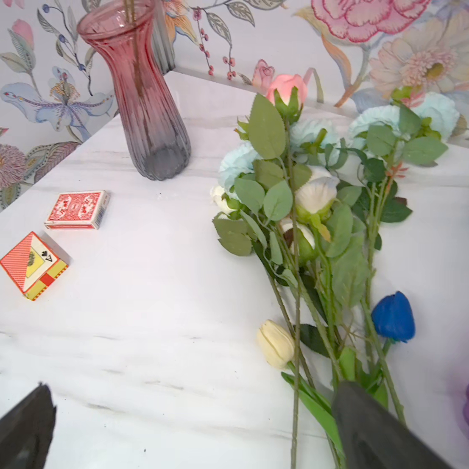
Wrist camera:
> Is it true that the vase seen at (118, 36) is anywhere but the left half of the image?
no
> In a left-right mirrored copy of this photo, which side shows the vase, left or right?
right
